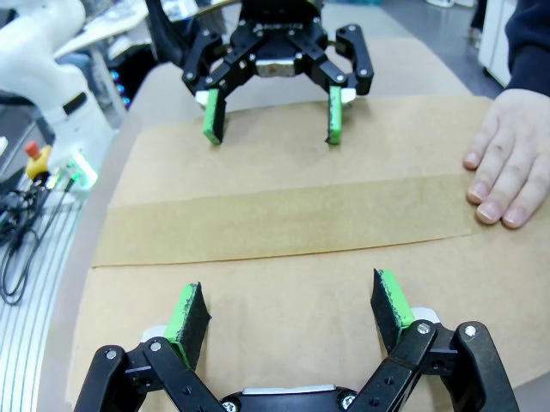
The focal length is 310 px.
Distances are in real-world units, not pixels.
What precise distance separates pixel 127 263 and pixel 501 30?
2.62 meters

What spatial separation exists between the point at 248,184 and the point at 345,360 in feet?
0.40

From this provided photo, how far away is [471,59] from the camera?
7.149ft

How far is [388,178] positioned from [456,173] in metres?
0.05

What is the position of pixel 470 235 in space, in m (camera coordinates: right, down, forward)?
(0.110, 0.013, 0.152)

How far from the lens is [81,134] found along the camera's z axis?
1.655 ft

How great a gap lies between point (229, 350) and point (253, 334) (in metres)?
0.01

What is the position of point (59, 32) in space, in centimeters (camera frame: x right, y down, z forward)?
(-38.3, -32.1, 38.9)

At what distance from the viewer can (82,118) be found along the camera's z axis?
0.49 m

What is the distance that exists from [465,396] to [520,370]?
66mm

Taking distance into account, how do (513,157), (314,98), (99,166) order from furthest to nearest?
(99,166)
(314,98)
(513,157)

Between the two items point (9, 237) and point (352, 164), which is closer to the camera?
point (352, 164)

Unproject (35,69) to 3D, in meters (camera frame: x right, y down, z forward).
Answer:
(-0.399, -0.238, 0.367)

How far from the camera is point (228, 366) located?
0.413 ft

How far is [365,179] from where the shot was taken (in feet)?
0.63

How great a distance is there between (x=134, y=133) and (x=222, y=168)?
31.0cm

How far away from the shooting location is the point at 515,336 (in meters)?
0.11

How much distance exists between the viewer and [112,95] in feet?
4.49

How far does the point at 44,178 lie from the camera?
60.5 centimetres

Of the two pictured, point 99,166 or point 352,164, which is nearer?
point 352,164

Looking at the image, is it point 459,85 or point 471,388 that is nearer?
point 471,388

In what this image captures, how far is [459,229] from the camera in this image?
0.15m

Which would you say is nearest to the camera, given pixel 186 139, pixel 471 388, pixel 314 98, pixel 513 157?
pixel 471 388
